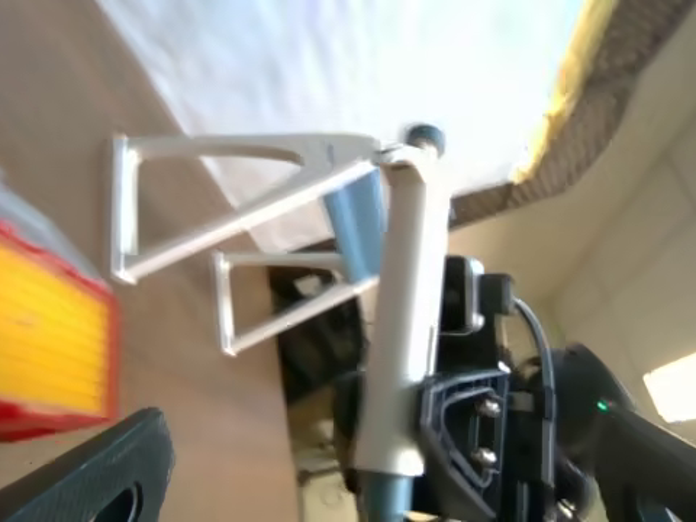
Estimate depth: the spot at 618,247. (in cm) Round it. 300 cm
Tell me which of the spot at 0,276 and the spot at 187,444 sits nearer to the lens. The spot at 0,276
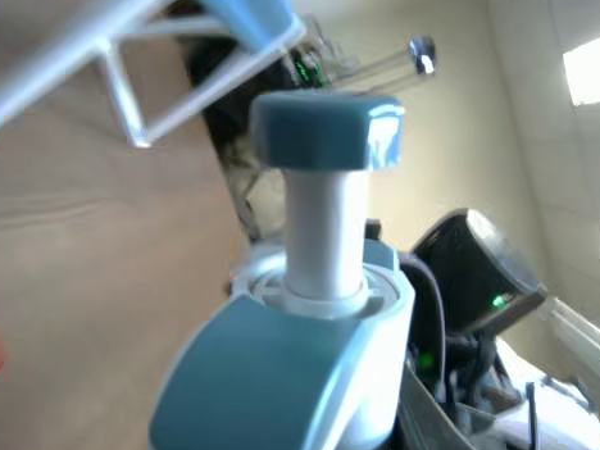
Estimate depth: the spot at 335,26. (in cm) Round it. 296 cm
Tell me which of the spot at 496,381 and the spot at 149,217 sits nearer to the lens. The spot at 496,381
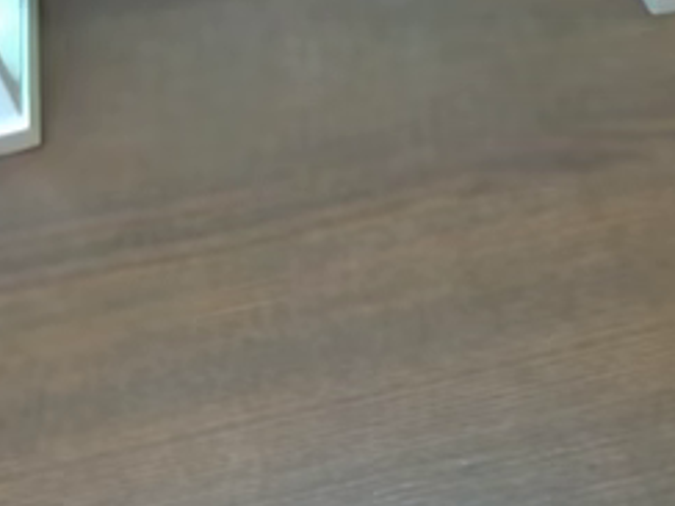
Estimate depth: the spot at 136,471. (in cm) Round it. 29 cm
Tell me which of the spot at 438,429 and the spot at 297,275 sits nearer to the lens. The spot at 438,429
